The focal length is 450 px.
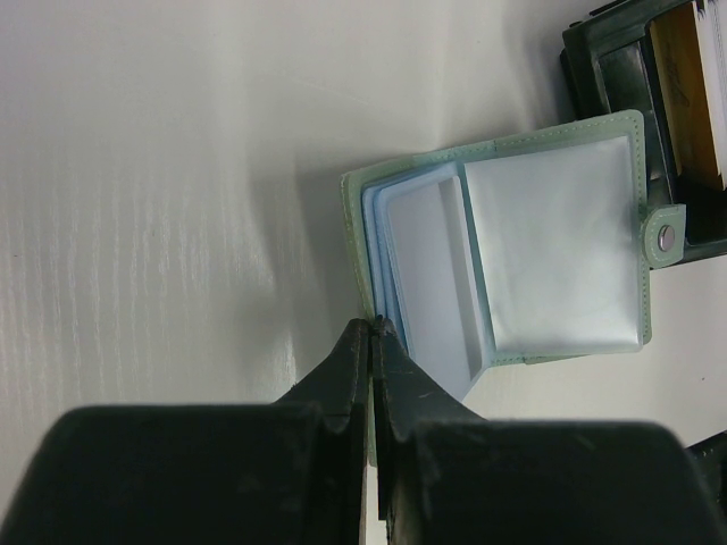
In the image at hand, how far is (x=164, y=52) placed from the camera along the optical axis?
0.14 meters

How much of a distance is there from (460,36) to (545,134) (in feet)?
0.20

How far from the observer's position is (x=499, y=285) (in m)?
0.19

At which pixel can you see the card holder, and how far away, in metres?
[557, 250], 0.177 metres

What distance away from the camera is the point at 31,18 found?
0.395ft

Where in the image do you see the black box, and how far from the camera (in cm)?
(607,68), 19.9 cm

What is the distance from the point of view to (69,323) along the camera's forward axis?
5.20 inches

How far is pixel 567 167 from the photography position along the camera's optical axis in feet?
0.55

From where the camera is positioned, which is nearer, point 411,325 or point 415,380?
point 415,380

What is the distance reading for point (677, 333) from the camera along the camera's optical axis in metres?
0.31

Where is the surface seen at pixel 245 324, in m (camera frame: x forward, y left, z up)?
(0.158, 0.044, -0.018)

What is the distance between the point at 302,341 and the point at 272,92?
3.58 inches

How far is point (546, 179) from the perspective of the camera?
171mm

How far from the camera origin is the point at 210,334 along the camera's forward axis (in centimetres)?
15.3

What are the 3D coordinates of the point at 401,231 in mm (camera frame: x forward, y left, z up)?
(151, -11, 14)

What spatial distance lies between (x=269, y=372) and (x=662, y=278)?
26.4 centimetres

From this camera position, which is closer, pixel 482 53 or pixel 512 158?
pixel 512 158

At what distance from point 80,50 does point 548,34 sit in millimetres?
200
